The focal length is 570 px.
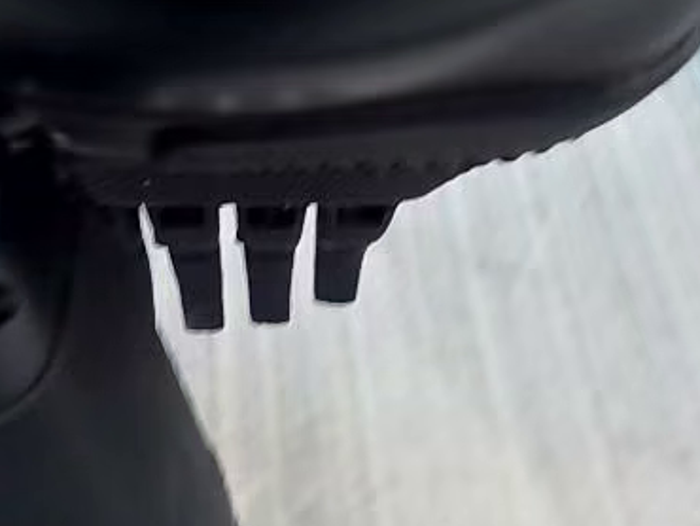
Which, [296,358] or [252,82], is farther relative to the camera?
[296,358]

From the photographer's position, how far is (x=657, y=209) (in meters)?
0.801

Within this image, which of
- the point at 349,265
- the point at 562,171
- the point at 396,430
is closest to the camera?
the point at 349,265

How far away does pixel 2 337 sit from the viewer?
0.055 meters

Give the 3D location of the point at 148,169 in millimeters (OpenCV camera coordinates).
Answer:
(-25, -12, 68)

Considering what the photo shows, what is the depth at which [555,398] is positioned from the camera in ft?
2.206

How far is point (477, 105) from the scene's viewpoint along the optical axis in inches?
2.57

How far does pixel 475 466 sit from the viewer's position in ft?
2.055

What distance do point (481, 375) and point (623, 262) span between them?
0.241 m

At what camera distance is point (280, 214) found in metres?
0.112

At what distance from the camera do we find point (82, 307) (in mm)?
66

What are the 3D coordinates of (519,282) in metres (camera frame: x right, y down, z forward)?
(0.196, 0.024, 0.723)

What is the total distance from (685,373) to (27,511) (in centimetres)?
77.3

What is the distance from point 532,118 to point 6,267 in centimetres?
6.0

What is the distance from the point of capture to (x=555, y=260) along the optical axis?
2.441 feet

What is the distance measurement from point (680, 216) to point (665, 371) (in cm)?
21.2

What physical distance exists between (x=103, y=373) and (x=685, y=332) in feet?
2.579

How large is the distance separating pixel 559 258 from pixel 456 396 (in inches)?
8.80

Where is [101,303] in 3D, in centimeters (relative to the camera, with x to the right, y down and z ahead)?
(-3.2, 0.5, 7.0)

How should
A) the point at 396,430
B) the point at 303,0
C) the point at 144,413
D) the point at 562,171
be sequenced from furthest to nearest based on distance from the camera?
1. the point at 562,171
2. the point at 396,430
3. the point at 144,413
4. the point at 303,0

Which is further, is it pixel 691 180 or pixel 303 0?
pixel 691 180

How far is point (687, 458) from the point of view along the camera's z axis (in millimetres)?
673
